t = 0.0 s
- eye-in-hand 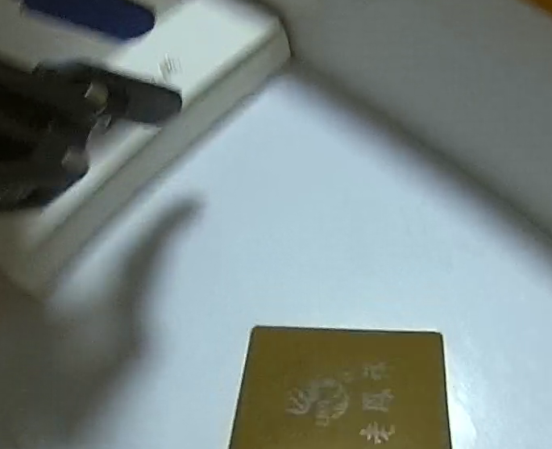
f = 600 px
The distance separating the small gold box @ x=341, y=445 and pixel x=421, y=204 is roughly thirteen centimetres.
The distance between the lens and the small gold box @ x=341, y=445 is twelve centimetres.
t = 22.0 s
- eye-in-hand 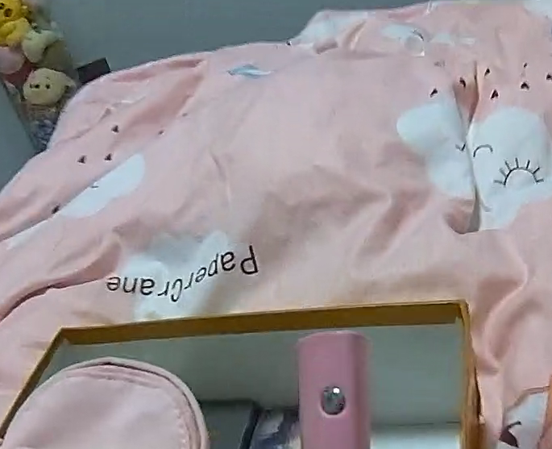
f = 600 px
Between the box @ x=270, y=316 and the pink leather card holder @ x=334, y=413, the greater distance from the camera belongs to the box.
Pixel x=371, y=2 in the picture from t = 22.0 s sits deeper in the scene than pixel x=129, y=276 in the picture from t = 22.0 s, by one hundred twenty-six centimetres.
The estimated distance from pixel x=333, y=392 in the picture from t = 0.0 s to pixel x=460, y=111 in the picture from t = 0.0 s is twelve centimetres.
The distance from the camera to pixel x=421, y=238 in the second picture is forty-eight centimetres.
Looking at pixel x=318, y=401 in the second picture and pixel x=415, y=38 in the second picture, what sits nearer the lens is pixel x=318, y=401 in the second picture.
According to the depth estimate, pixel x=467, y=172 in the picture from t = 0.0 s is twenty-three centimetres from the camera.
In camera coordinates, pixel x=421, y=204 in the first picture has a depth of twenty-four centimetres.
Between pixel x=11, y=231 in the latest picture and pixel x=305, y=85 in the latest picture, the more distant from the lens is pixel x=11, y=231 in the latest picture.
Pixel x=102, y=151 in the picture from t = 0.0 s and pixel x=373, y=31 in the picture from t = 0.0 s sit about eleven centimetres from each other.
